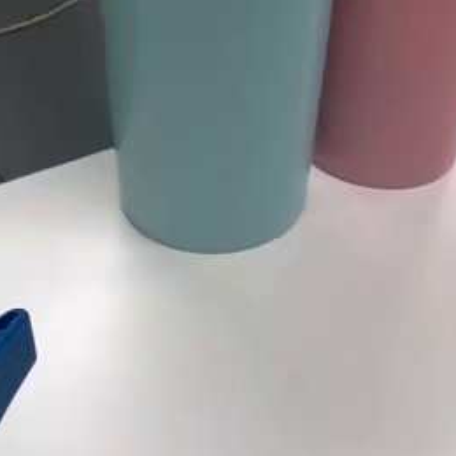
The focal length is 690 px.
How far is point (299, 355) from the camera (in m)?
0.427
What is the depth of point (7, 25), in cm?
249.5
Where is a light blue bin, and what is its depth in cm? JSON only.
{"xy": [218, 34], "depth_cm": 39.6}
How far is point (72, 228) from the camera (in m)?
0.513
